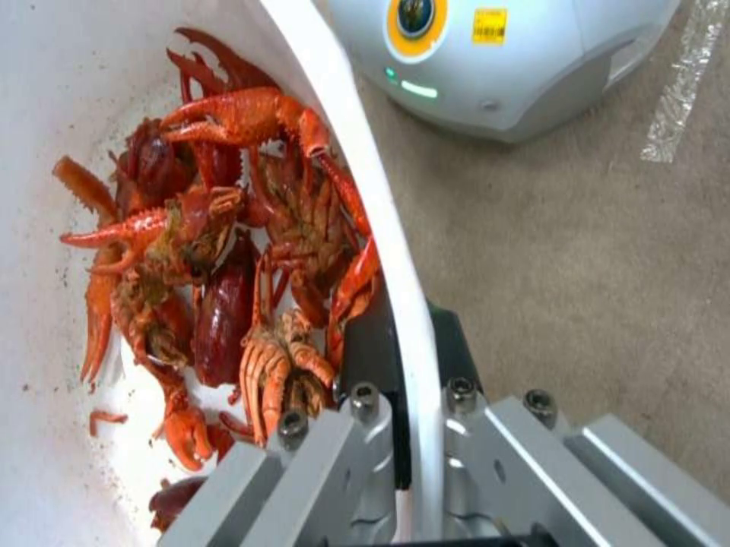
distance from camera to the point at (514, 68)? Around 490 millimeters.
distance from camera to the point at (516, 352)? Around 699 millimeters.
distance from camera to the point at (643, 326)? Around 618 millimeters.
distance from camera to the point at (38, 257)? Around 206 millimeters.
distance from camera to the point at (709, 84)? Around 584 millimeters.
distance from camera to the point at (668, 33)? Around 605 millimeters.
